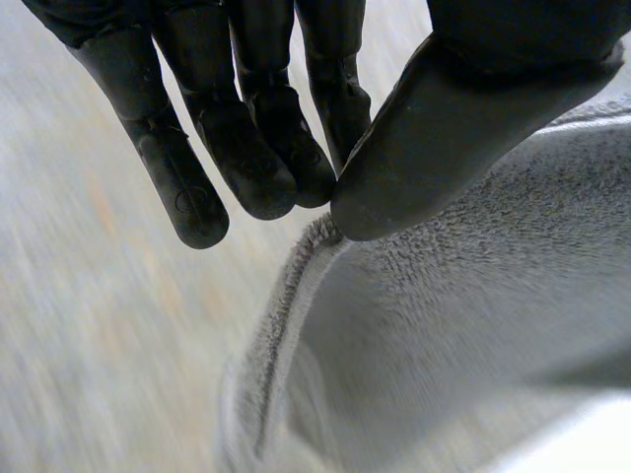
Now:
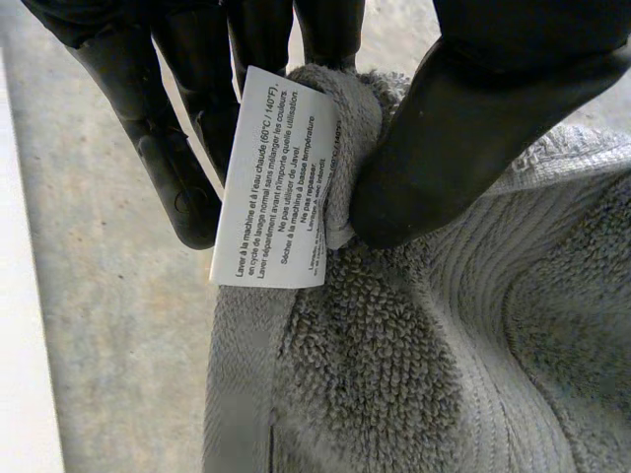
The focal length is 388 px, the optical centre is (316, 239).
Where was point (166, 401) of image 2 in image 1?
[135, 454]
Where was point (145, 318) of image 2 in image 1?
[95, 359]
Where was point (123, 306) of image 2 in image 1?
[67, 350]
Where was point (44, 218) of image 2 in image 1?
out of view
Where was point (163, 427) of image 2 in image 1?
out of view
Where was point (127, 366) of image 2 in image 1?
[81, 421]
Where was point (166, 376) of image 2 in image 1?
[131, 424]
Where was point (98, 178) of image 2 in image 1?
[14, 206]
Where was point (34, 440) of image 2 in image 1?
out of view
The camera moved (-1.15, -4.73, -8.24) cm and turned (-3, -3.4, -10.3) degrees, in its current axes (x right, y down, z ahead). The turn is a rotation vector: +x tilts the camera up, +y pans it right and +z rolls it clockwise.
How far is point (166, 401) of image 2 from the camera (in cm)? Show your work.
Same point in image 1: (135, 454)
Lens distortion: small
Corrected for the turn = (135, 454) rotated by (3, 3.4, 10.3) degrees = (135, 391)
Parallax in x = 135 - 166 = -31 px
Pixels from centre = 135 - 316 = -181 px
Depth = (focal length * move right - pixels from centre * move ahead) / parallax = (388 * (-1.15) - (-181) * (-8.24)) / (-31) = (-446.2 - 1491.44) / (-31) = -1937.64 / (-31) = 62.5 cm
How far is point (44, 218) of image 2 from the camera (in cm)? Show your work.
Same point in image 1: out of view, so can't triangulate
Depth by eye ~ 63.6 cm
